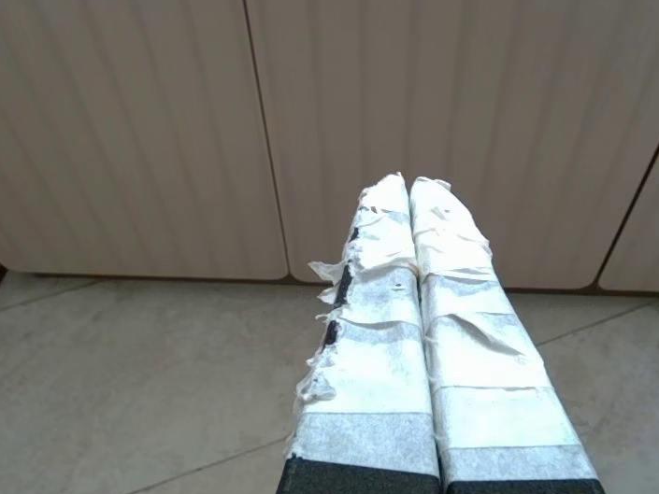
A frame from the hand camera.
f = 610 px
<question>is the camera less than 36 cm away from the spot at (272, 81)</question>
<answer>No</answer>
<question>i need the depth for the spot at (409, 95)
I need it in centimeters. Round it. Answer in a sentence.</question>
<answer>I'd estimate 60 cm.</answer>
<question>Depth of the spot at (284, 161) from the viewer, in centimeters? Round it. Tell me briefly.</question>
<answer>69 cm, roughly.</answer>
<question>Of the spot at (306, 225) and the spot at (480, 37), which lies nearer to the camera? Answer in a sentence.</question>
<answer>The spot at (480, 37) is in front.</answer>
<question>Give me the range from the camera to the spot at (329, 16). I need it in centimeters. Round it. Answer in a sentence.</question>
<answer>It's about 54 cm away.</answer>
